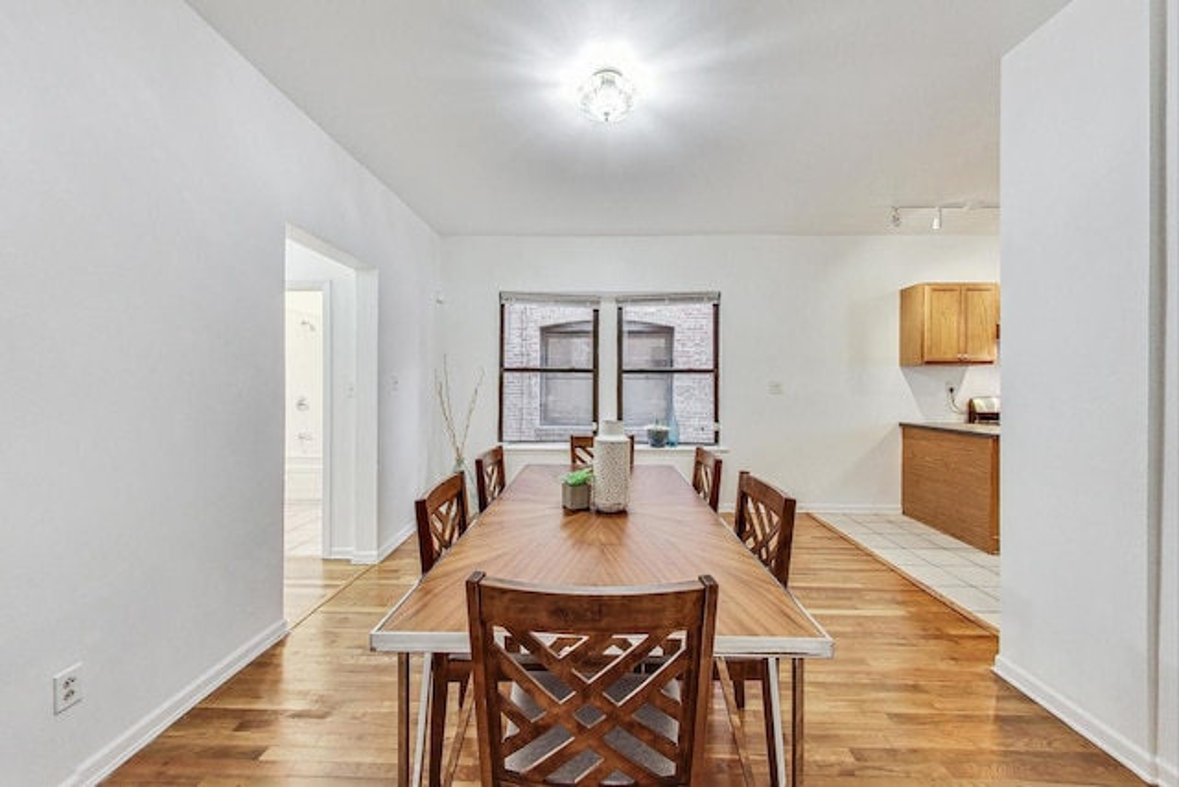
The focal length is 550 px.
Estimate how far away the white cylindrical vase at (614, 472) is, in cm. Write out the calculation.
Edge pixels: (614, 419), (610, 513)
True span ≈ 34.2 cm
Apparent span = √((614 - 610)² + (513 - 419)²) = 94 px
Distance from the camera = focal length · true span / apparent span = 550 · 34.2 / 94 = 200.1 cm
